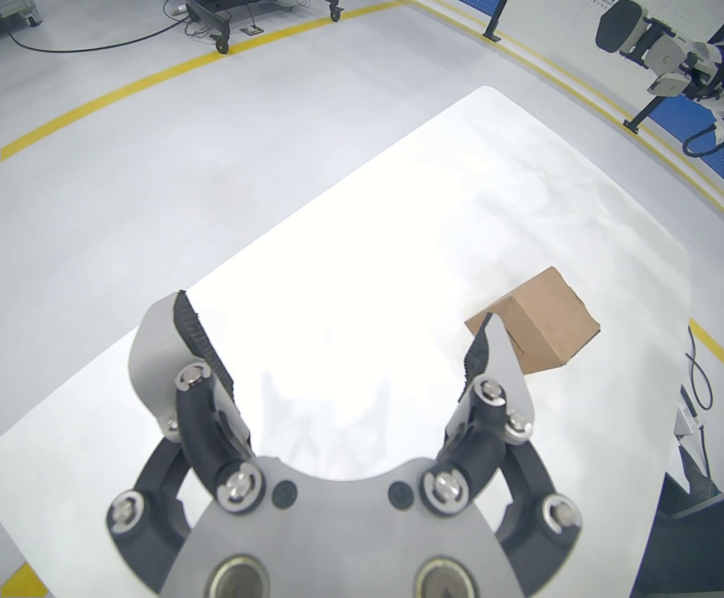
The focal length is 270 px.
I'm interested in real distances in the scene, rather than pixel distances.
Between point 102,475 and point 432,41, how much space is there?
296.7cm

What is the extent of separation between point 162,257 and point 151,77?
3.875 feet

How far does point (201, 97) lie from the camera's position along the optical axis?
1.320 meters

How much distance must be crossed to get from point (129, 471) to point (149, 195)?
1.179 m

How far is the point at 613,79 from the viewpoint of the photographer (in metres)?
1.837

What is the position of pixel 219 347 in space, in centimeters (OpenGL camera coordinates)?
(-12.1, -4.2, -25.9)

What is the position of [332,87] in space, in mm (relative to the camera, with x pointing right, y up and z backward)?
(-79, 1242, -1512)

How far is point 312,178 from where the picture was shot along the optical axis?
1.207 m

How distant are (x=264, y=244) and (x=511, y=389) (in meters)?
0.289

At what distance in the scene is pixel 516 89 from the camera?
6.232 feet

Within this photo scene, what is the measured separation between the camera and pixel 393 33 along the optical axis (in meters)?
1.931

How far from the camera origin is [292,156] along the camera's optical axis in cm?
124.4

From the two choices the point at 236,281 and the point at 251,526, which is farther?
the point at 236,281

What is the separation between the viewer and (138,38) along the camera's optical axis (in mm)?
1477

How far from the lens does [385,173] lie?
1.341ft

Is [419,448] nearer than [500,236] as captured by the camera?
Yes

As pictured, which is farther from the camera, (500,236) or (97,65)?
(97,65)

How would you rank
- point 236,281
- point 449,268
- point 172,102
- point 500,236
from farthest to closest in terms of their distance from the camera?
point 172,102 > point 500,236 > point 449,268 > point 236,281

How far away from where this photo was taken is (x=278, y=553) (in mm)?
47

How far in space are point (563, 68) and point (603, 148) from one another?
0.860 m

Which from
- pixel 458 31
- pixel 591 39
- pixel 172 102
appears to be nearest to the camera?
pixel 172 102

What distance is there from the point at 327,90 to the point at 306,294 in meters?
1.683

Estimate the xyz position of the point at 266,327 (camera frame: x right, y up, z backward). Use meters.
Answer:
(-0.081, -0.024, -0.277)
